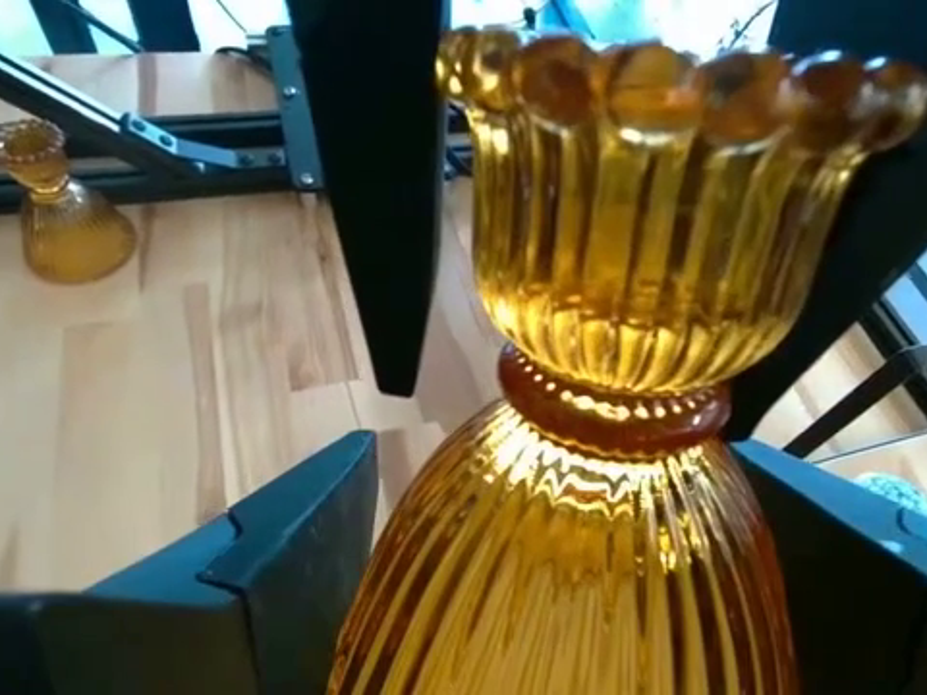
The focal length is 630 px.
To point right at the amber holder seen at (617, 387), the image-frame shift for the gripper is up.
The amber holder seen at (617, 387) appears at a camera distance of 7 cm.
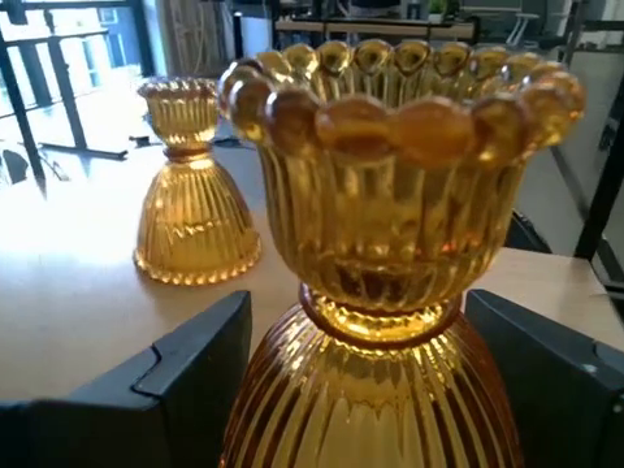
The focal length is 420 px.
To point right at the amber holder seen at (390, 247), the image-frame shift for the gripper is up.
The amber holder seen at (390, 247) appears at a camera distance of 6 cm.
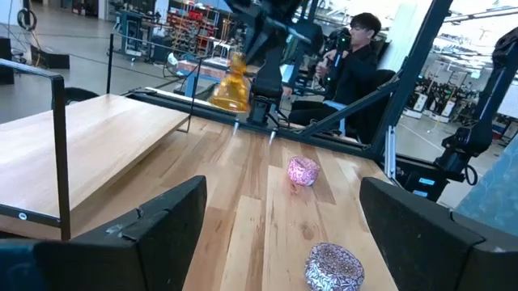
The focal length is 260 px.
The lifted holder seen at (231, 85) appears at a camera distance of 42 cm.
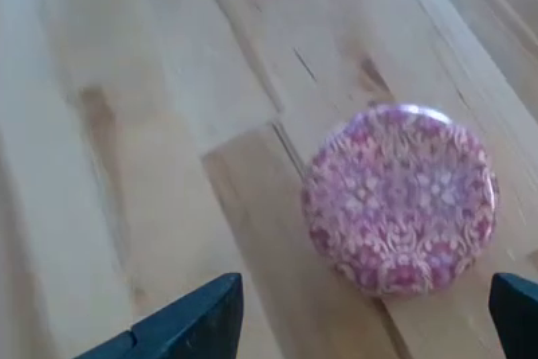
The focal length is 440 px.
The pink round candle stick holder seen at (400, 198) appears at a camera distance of 14 cm.
